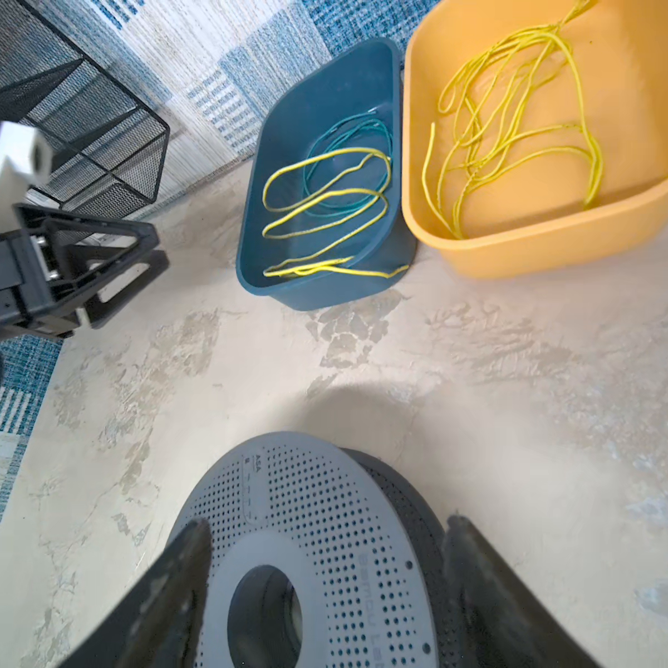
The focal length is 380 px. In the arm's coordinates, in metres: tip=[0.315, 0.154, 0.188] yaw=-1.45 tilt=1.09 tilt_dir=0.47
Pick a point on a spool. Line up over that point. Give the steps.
Spool: at (327, 520)
Spot straight below the gripper: (485, 550)
Gap right in the image ≈ -0.067 m
Gap up in the image ≈ 0.014 m
Image right, in the arm's axes = (cos(yaw), sin(yaw)) = (cos(-1.45), sin(-1.45)) = (0.121, -0.993)
Image up, in the arm's axes = (-sin(yaw), cos(yaw)) = (0.993, 0.121)
Move = gap right · image right + gap up · image up = -0.067 · (0.121, -0.993) + 0.014 · (0.993, 0.121) = (0.006, 0.068) m
New position = tip + move = (0.315, 0.154) + (0.006, 0.068) = (0.321, 0.222) m
Length of the move = √(0.006² + 0.068²) = 0.068 m
Lined up to begin with (within 0.02 m)? 0.068 ≥ 0.02, so no
